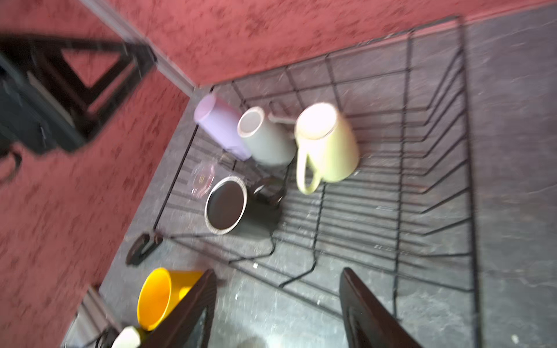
Which side, left or right, should the arm veer to deliberately nudge the dish rack seen at (389, 224)?
[A] left [B] right

[B]

A sideways reach starts at the lilac tumbler and ends at the yellow mug seen at (325, 139). Which image direction is that, right or left?
[A] right [B] left

[A]

Turned a quarter turn clockwise, would the yellow mug seen at (325, 139) sit above the lilac tumbler in the picture?
[A] no [B] yes

[A]

If two balls were rolled at equal speed straight from the camera, one to the yellow mug seen at (325, 139) and one to the lilac tumbler, which object would be hit first, the lilac tumbler or the yellow mug seen at (325, 139)?
[A] the lilac tumbler [B] the yellow mug

[B]

Which is nearer to bumping into the bottom border of the picture: the lilac tumbler or the black mug seen at (242, 213)?
[A] the lilac tumbler [B] the black mug

[B]

